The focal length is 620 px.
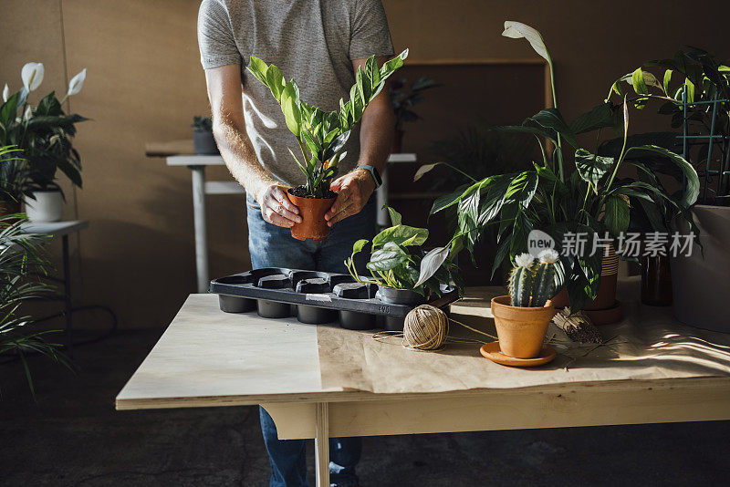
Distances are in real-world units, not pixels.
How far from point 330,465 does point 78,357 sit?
7.52 feet

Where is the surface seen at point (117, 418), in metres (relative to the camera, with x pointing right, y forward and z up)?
(-1.05, 2.63, -0.74)

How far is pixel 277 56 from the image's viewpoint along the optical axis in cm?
178

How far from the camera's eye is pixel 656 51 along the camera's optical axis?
4184 millimetres

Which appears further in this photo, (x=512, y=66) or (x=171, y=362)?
(x=512, y=66)

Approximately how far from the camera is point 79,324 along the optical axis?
158 inches

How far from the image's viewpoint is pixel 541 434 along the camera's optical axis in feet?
8.10

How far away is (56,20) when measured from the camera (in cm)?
377

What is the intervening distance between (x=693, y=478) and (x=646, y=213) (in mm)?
1308

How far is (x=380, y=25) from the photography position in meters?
1.79

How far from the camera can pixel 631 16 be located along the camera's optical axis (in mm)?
4125

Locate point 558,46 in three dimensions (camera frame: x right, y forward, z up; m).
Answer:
(1.28, 4.09, 1.30)

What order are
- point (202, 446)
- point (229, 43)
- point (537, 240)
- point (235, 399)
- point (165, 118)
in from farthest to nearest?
1. point (165, 118)
2. point (202, 446)
3. point (229, 43)
4. point (537, 240)
5. point (235, 399)

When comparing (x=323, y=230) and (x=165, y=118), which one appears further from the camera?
(x=165, y=118)

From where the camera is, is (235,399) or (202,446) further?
(202,446)

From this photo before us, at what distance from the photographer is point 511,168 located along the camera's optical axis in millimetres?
3686

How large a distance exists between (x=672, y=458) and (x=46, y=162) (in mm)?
2981

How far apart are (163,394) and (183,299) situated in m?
3.14

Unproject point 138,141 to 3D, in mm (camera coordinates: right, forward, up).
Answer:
(-1441, 3949, 647)

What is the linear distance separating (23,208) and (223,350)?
2.85 metres

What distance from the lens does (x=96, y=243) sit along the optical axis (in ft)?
13.1

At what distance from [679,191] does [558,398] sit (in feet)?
2.04

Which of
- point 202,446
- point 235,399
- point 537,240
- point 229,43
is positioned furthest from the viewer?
point 202,446
